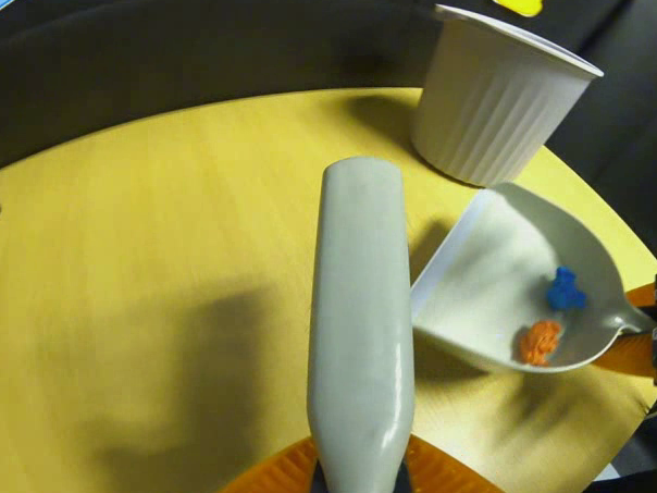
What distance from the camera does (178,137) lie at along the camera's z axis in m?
0.368

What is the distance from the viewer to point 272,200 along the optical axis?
0.315 m

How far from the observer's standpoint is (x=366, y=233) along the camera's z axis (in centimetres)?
13.0

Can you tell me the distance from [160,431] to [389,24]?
0.608m

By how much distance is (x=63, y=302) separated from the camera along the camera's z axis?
0.719 feet

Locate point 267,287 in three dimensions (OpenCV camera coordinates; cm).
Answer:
(-4.6, 3.4, 25.4)

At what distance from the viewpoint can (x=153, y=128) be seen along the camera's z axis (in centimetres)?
37.8

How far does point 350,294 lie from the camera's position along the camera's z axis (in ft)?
0.383

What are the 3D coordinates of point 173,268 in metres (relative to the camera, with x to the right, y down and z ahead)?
(-0.122, 0.017, 0.253)

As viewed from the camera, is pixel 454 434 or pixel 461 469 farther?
pixel 454 434

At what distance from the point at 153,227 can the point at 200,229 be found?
4.3cm

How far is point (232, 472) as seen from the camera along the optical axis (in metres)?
0.169

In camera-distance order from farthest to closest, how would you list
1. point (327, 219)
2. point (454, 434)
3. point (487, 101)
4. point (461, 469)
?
point (487, 101) > point (454, 434) > point (327, 219) > point (461, 469)

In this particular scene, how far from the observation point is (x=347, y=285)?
11.8 centimetres

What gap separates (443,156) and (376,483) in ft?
1.202

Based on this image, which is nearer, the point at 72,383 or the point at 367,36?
the point at 72,383

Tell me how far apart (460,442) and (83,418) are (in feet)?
0.899

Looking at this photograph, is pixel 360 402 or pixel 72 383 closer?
pixel 360 402

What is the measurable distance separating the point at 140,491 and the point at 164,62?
19.15 inches

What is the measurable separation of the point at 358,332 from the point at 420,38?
55.9 cm

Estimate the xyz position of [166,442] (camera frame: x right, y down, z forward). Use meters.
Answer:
(-0.110, 0.140, 0.176)

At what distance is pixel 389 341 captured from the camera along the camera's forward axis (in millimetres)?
107

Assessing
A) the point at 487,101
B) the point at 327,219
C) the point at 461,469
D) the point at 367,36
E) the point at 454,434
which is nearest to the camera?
the point at 461,469
